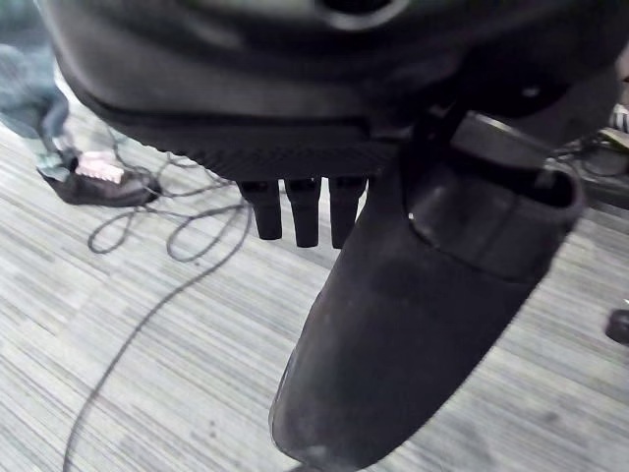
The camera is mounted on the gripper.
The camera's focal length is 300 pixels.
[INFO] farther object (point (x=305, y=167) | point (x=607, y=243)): Point (x=607, y=243).
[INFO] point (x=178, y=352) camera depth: 62 cm.
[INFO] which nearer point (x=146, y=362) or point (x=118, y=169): Point (x=146, y=362).
